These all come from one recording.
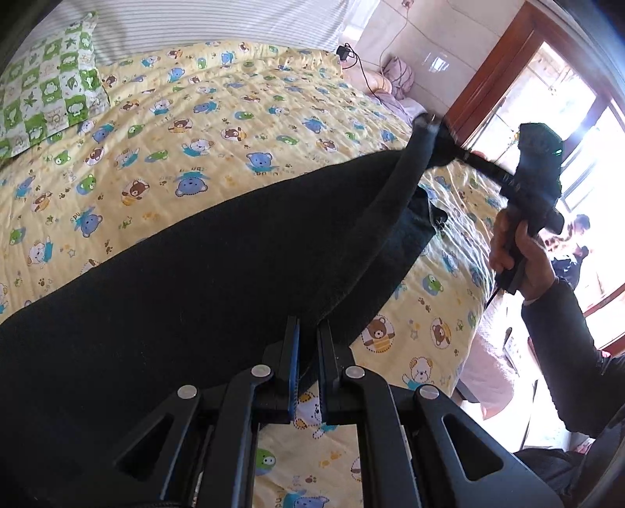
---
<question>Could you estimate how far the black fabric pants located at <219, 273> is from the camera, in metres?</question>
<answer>~0.162 meters</answer>
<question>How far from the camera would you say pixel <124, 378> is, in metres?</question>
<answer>~0.107 meters</answer>
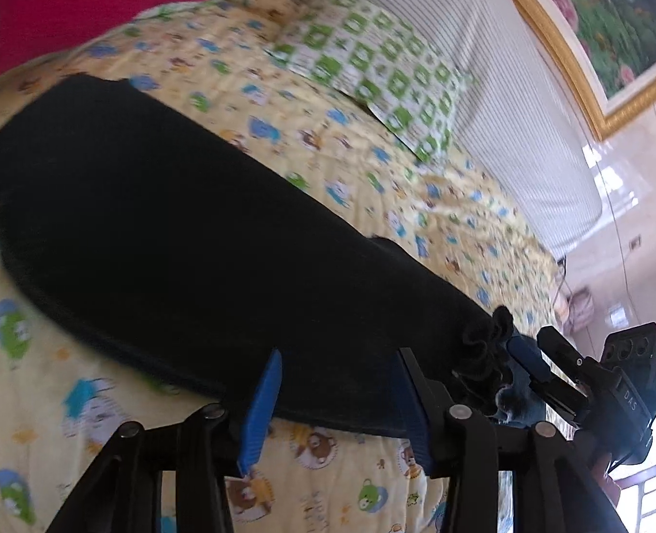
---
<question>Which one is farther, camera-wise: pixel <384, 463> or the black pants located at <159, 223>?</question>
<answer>Pixel <384, 463></answer>
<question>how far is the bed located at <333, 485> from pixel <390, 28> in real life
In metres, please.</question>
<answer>~0.602 meters</answer>
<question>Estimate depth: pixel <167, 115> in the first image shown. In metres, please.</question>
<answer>~0.239 meters</answer>
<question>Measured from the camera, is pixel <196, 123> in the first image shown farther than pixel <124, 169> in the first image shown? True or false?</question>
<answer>True</answer>
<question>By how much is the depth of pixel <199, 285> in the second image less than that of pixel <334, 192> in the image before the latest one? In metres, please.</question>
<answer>0.080 meters</answer>
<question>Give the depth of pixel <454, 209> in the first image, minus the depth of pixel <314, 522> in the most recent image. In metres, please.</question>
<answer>0.203 meters</answer>
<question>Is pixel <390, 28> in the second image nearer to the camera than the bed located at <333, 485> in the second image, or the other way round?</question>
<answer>The bed located at <333, 485> in the second image</answer>
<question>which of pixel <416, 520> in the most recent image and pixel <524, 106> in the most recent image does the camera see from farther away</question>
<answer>Pixel <524, 106> in the most recent image</answer>
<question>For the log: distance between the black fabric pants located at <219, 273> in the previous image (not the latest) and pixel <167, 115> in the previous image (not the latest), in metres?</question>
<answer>~0.253 meters</answer>
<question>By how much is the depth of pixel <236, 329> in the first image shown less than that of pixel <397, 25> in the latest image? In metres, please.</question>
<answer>0.246 meters</answer>
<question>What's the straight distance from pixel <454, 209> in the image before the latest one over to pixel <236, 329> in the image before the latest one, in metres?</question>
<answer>~0.366 meters</answer>
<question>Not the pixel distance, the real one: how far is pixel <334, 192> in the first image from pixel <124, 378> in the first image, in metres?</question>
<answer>~0.229 meters</answer>
